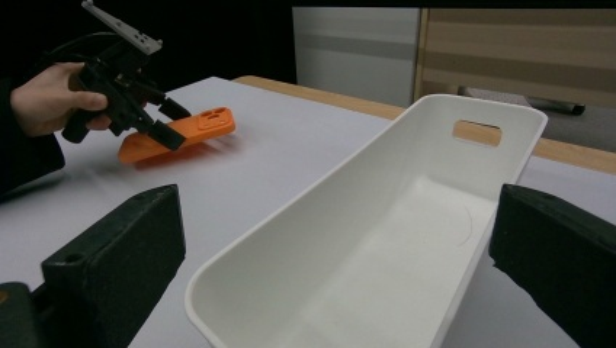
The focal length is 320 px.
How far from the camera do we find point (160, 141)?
38.0cm

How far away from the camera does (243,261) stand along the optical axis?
0.160 meters

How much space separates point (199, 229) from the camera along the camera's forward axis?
0.997 feet

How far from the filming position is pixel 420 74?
4.762 feet

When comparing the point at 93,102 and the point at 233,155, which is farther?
the point at 233,155

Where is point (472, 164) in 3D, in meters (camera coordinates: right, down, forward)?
(0.158, -0.009, 0.299)

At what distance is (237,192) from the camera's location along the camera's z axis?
352 millimetres

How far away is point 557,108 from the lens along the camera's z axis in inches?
68.28

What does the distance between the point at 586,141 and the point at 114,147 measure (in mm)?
1855

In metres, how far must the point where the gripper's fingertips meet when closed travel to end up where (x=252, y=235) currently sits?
0.065

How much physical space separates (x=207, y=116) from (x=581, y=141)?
1736 millimetres

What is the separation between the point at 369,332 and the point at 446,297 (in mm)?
62

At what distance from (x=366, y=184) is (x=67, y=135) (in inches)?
14.56

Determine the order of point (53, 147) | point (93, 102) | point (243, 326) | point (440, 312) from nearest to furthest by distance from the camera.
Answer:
point (243, 326) < point (440, 312) < point (93, 102) < point (53, 147)

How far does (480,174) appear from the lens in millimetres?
299

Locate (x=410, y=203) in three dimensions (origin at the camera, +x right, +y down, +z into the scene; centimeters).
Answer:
(10.0, 2.9, 30.5)

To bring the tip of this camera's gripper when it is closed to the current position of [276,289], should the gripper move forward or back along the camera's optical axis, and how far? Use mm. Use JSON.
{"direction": "forward", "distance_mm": 79}

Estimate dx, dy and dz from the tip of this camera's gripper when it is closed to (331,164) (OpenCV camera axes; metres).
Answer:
(0.021, -0.017, 0.271)

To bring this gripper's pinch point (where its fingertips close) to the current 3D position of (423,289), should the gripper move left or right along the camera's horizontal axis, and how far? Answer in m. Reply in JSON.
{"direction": "right", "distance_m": 0.075}

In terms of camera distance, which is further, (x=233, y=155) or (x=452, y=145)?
(x=233, y=155)

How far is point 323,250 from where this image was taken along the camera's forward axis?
221 millimetres

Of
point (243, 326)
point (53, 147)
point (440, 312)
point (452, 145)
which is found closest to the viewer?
point (243, 326)

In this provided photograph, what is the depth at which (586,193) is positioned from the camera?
296mm

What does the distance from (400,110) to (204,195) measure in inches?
14.21

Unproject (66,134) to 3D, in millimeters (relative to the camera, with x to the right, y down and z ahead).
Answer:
(-294, -48, 381)

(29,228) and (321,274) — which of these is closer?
(321,274)

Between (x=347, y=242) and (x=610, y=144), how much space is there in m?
1.770
